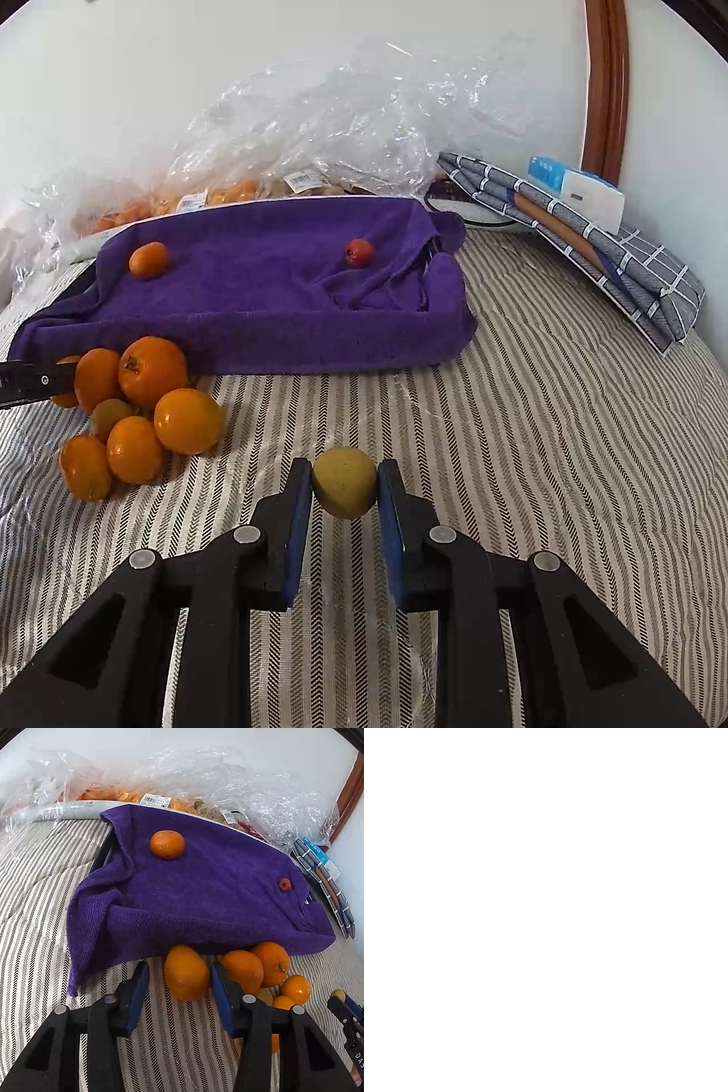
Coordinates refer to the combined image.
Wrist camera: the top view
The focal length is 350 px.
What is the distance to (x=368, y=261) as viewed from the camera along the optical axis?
264mm

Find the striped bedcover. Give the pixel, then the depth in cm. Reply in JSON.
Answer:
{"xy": [563, 420], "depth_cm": 16.8}

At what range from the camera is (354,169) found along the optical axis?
1.146 feet

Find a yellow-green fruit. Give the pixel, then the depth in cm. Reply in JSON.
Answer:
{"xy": [344, 482], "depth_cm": 10.4}

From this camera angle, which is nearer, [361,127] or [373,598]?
[373,598]

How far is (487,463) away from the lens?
152 millimetres

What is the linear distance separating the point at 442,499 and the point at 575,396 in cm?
11.1

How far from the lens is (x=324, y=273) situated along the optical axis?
25.8cm

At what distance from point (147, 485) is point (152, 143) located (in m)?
0.529

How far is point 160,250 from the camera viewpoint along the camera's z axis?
273 millimetres

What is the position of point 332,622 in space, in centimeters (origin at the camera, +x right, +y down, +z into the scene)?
(-1.0, 9.5, 10.1)

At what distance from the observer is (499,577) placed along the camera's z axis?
62 mm

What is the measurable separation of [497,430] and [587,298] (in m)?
0.188

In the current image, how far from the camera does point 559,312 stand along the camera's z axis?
0.243 m

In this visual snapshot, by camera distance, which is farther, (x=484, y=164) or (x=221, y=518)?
(x=484, y=164)

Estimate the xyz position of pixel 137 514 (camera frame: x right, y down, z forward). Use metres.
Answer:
(-0.106, 0.070, 0.126)

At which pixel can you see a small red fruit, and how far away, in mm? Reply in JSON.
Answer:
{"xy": [358, 253], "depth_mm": 259}

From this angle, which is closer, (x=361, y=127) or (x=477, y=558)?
(x=477, y=558)

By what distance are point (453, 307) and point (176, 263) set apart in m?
0.264

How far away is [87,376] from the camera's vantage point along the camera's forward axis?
15.0 centimetres
